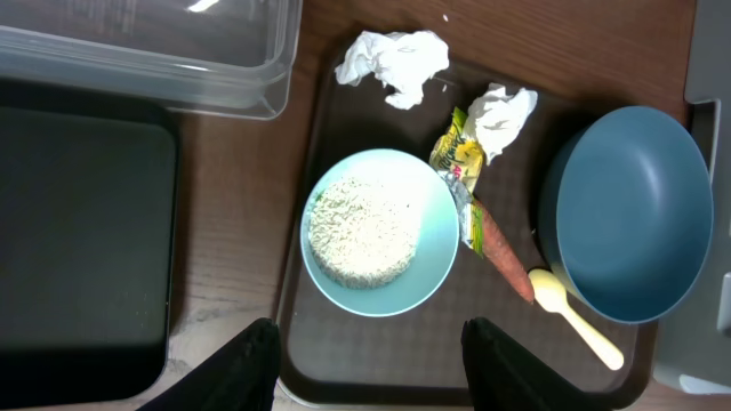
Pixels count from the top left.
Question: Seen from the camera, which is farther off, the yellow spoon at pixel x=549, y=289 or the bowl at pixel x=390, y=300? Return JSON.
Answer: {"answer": "yellow spoon"}

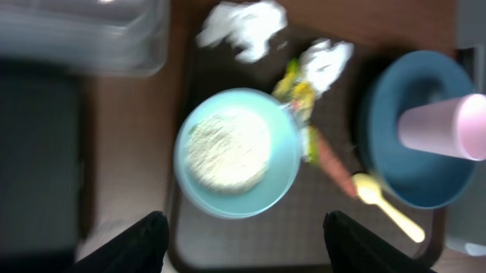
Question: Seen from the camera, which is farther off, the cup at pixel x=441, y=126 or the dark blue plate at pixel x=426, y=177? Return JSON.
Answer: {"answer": "dark blue plate"}

